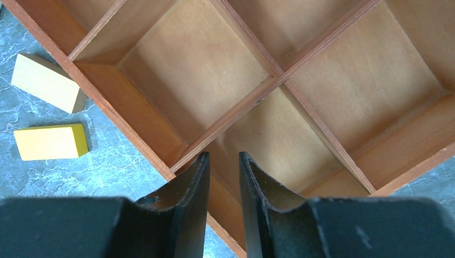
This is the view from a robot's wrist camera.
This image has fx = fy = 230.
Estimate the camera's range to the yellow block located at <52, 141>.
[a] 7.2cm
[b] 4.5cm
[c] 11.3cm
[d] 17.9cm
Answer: [d] 17.9cm
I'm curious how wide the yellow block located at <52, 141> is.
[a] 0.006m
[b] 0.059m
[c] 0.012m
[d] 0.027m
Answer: [d] 0.027m
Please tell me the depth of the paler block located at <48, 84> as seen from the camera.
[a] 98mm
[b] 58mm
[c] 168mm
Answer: [c] 168mm
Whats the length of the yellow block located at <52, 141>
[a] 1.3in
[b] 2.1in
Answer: [b] 2.1in
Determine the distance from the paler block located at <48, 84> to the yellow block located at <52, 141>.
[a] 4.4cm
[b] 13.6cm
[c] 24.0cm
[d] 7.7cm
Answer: [a] 4.4cm
